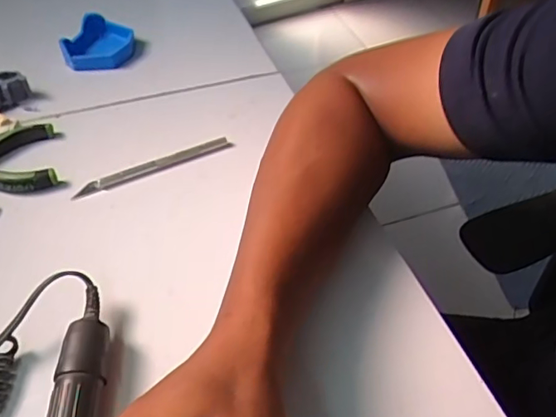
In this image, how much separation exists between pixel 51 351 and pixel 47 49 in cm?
84.5

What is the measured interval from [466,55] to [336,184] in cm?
11.6

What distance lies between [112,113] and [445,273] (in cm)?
64.7

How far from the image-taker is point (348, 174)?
0.369m

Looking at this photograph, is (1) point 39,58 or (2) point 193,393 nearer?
(2) point 193,393

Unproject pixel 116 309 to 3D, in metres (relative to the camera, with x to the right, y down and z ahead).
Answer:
(-0.107, 0.067, 0.355)

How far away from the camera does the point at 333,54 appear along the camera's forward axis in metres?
1.970

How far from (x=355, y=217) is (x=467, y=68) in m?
0.121

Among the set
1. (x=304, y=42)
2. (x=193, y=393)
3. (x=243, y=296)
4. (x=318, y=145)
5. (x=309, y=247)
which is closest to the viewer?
(x=193, y=393)

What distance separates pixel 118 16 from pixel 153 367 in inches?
37.19

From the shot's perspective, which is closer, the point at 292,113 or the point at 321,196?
the point at 321,196

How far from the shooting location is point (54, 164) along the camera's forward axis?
49.3 centimetres

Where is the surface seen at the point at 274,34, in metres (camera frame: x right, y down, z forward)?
(-0.013, -0.622, 1.911)

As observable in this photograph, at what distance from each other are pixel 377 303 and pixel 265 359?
0.432ft

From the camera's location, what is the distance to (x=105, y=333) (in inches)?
12.85

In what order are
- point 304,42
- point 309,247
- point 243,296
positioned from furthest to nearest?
point 304,42, point 309,247, point 243,296

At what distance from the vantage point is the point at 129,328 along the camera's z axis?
1.146ft

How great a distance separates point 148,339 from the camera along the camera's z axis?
34.9 cm

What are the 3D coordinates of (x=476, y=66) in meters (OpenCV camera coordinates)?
(0.122, -0.088, 0.329)

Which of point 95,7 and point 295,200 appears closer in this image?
point 295,200

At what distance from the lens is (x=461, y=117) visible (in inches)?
13.41

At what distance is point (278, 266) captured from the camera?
0.989ft

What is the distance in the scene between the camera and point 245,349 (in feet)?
0.862
